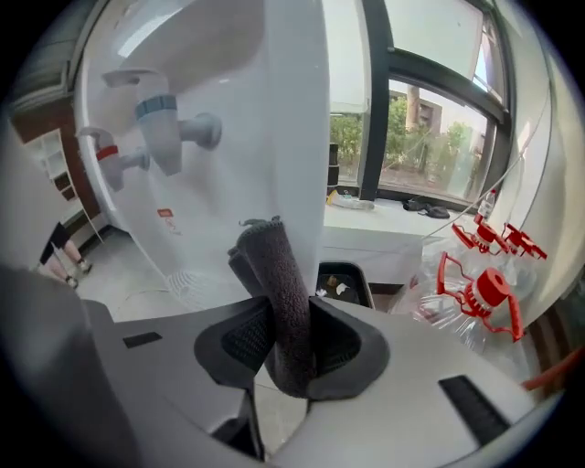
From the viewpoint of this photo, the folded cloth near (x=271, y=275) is 89 millimeters away.
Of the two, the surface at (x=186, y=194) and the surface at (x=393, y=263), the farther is the surface at (x=393, y=263).
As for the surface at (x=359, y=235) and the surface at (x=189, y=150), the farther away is the surface at (x=359, y=235).
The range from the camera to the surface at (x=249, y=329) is 69 millimeters.
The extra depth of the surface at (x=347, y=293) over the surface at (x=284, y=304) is 406 millimeters.
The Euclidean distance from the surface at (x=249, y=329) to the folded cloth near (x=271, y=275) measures 36 millimeters.
